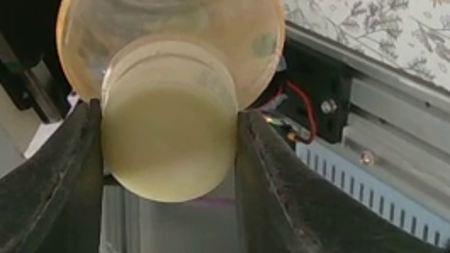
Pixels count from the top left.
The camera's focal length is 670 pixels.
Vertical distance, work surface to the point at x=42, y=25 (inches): 11.5
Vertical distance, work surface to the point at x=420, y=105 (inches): 0.0
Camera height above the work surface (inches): 14.3
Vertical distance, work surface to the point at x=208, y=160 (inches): 11.7
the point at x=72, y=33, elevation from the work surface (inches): 12.0
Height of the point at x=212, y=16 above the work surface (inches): 10.7
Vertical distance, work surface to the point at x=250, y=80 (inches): 10.3
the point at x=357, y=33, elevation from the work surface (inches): 0.0
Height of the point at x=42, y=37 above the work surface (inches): 11.5
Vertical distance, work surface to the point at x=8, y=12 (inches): 12.0
